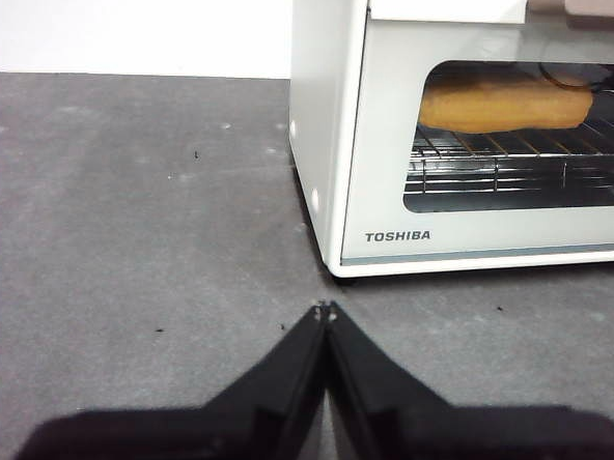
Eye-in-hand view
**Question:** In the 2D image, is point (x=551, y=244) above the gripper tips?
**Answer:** Yes.

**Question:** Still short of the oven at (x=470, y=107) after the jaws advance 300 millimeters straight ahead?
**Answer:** No.

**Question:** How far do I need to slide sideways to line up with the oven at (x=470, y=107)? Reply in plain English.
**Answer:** 75 millimeters to the right to line up with the oven at (x=470, y=107).

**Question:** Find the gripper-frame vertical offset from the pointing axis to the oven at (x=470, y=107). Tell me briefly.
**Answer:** It's 41 millimeters up.

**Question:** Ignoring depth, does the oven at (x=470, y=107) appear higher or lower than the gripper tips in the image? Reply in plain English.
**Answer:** The oven at (x=470, y=107) is higher in the image.

